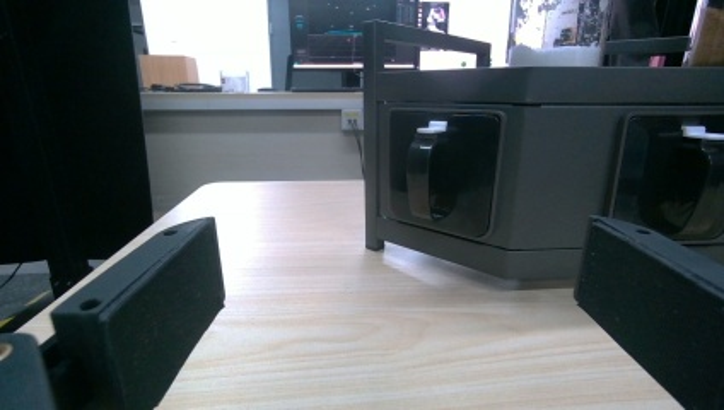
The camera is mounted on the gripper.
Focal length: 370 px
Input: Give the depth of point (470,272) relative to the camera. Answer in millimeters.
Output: That's 254 millimeters.
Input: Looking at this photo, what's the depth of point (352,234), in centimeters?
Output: Its depth is about 31.8 centimeters.
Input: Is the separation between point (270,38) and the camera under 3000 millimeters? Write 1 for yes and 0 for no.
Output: 0
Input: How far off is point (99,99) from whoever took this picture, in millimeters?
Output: 1157 millimeters or so.
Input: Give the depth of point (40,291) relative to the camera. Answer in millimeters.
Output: Maybe 1222 millimeters.
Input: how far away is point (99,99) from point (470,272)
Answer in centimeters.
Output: ~132.7 centimeters
